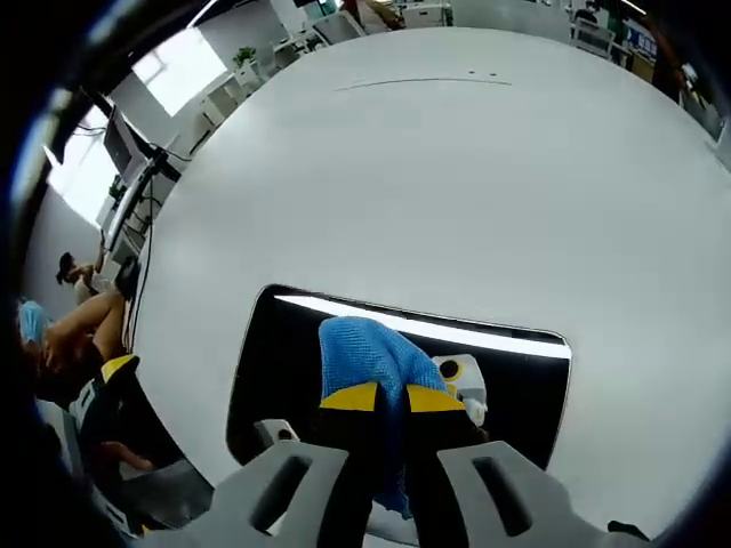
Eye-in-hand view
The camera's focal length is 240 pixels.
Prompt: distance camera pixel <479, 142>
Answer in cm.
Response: ~18.8 cm.

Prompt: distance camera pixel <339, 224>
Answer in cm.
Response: ~18.8 cm.

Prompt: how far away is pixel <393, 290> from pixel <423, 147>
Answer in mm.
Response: ~142 mm.

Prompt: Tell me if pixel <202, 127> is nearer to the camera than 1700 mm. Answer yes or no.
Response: No.

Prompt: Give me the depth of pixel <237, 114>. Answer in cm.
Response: ~47.1 cm.

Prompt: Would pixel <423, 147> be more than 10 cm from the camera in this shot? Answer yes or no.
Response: Yes.

